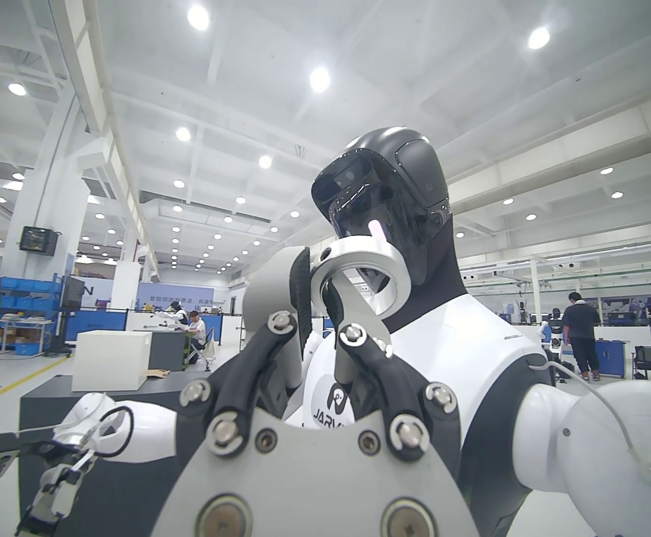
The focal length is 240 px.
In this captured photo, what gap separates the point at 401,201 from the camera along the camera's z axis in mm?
303

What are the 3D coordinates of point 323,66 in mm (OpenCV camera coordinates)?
(87, -3206, 3661)

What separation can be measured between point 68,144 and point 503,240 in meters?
10.93

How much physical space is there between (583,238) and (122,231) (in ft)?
40.59

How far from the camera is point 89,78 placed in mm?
3785

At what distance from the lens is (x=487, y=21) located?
2731 millimetres

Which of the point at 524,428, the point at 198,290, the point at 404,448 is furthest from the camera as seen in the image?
the point at 198,290

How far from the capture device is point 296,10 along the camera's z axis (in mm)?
3041

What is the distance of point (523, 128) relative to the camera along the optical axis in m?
4.05

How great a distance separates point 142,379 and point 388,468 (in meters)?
1.42

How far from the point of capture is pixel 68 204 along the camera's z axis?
16.092ft

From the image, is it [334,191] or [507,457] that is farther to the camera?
[334,191]

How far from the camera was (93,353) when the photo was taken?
99.0 cm

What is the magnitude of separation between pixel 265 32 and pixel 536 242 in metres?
7.70

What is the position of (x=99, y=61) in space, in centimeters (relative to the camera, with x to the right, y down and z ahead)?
(-381.9, -367.8, 378.1)

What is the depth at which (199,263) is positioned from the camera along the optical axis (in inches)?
298.83
